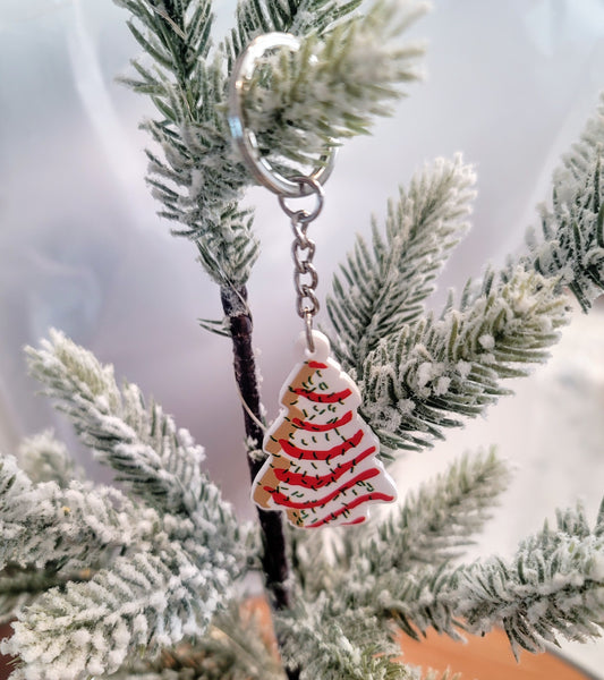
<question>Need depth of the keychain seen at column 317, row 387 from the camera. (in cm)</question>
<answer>17.0</answer>
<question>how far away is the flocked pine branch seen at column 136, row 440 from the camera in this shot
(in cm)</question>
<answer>19.0</answer>
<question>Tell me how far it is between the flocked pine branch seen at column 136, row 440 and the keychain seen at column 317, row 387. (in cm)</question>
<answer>4.6</answer>
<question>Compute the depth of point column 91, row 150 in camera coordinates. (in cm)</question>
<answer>25.6</answer>
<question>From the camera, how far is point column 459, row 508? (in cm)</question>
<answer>21.1</answer>
